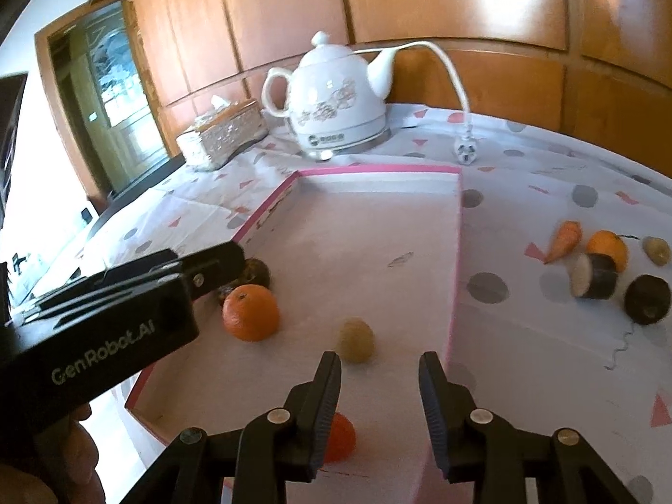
Measure the width of the pale yellowish fruit at pixel 355,340 from the image. [m]
=> 0.021
ok so the small red fruit at pixel 340,437 and the dark brown fruit at pixel 255,272, which one is further away from the camera in this shot
=> dark brown fruit
The pale yellowish fruit at pixel 355,340 or the carrot at pixel 564,240, farther from camera?
=> carrot
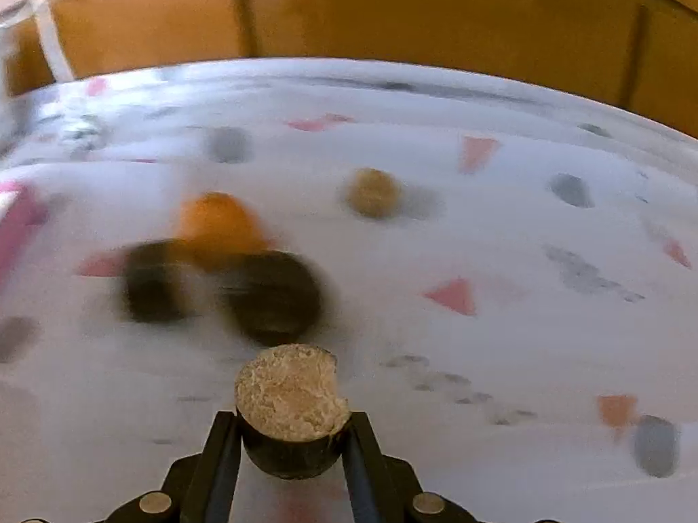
Measure the width of the small brown fruit at pixel 370,192 from the image. [m]
=> 0.029
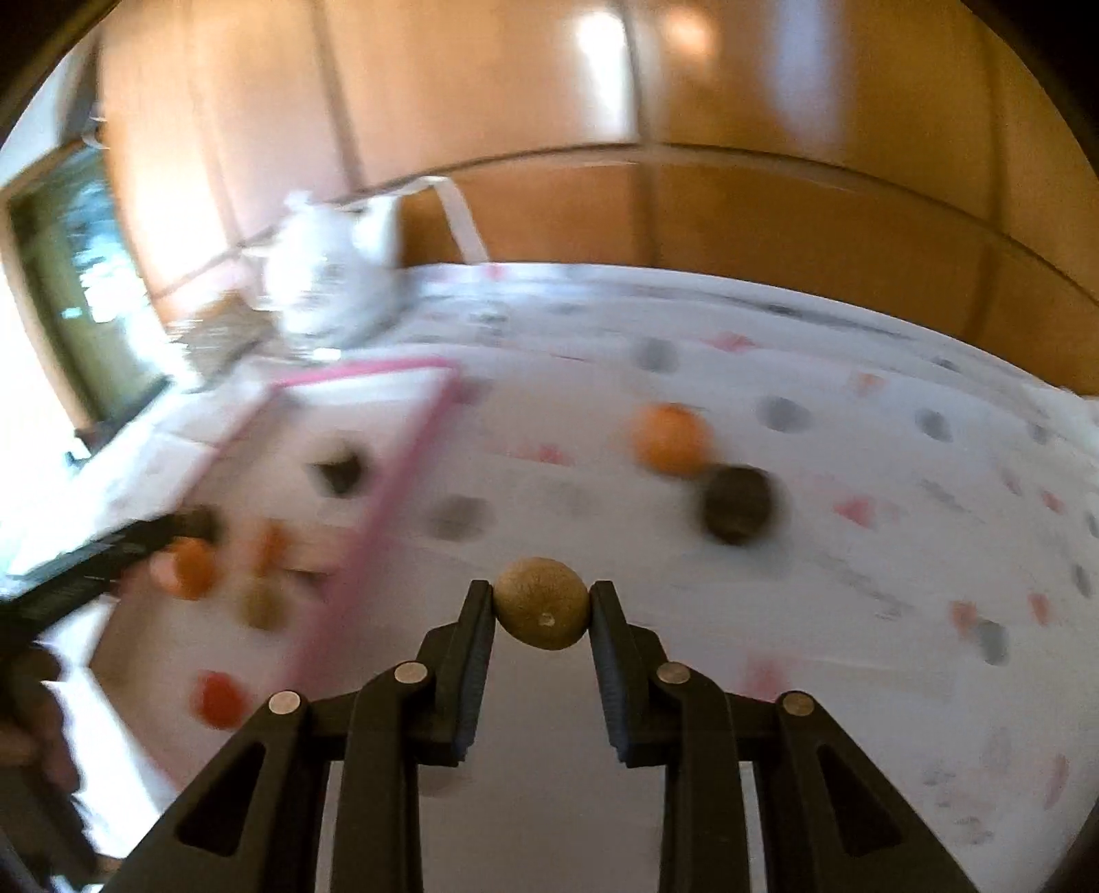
Measure the width of the small tan round fruit at pixel 541,612 from the image. [m]
=> 0.024
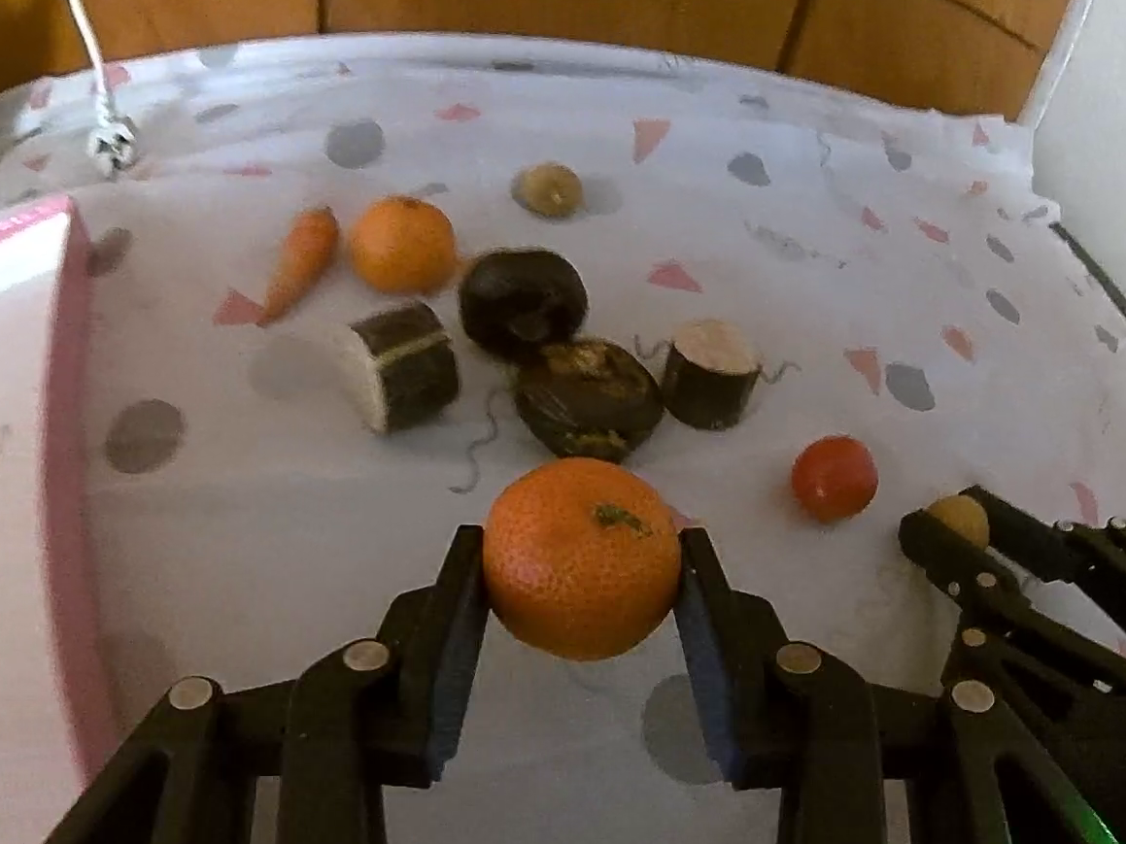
Measure the width of the orange at pixel 582,558 from the image. [m]
=> 0.036
